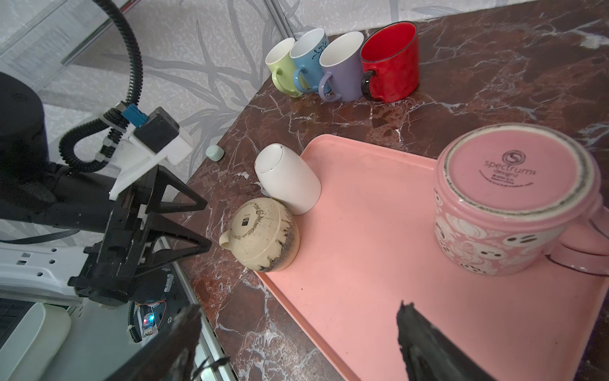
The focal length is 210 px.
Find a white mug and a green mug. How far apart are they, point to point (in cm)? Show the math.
White mug: pixel (290, 183), depth ≈ 32.2 cm
Green mug: pixel (280, 64), depth ≈ 48.7 cm
Difference across the image ≈ 26.0 cm
Depth difference = 48.7 − 32.2 = 16.5 cm
Total distance = √(difference across the image² + depth difference²) = √(26.0² + 16.5²) = 30.8 cm
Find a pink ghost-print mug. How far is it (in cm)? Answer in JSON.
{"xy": [521, 209], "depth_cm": 13.6}
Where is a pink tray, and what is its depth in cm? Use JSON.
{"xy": [371, 261], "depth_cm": 27.9}
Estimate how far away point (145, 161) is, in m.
0.19
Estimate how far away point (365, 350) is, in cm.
23.8
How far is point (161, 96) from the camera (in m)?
0.61
